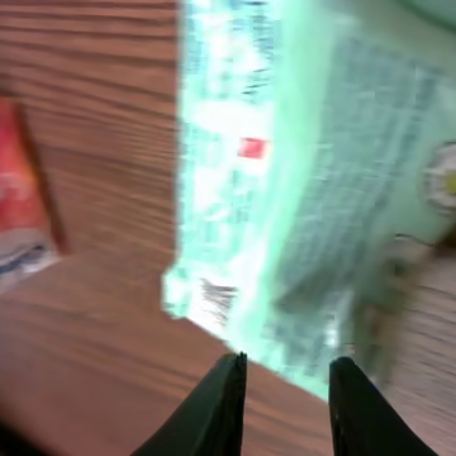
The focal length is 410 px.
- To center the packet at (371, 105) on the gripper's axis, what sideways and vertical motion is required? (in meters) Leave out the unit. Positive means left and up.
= [-0.02, 0.06]
